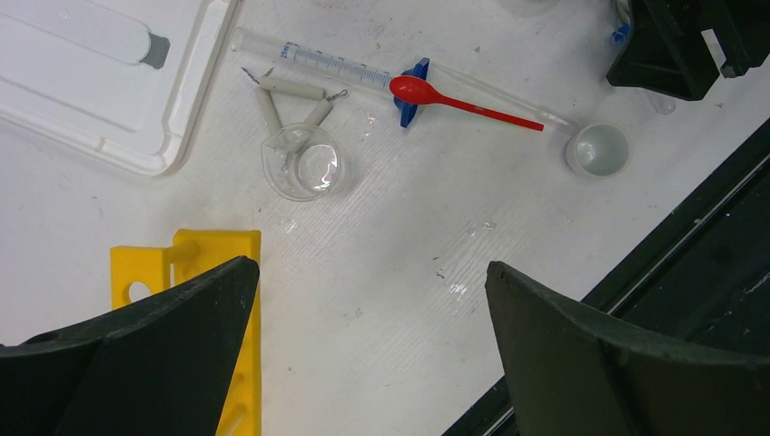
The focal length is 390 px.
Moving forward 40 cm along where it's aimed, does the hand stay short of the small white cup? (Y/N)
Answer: N.
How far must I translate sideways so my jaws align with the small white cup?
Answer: Around 18.8 cm right.
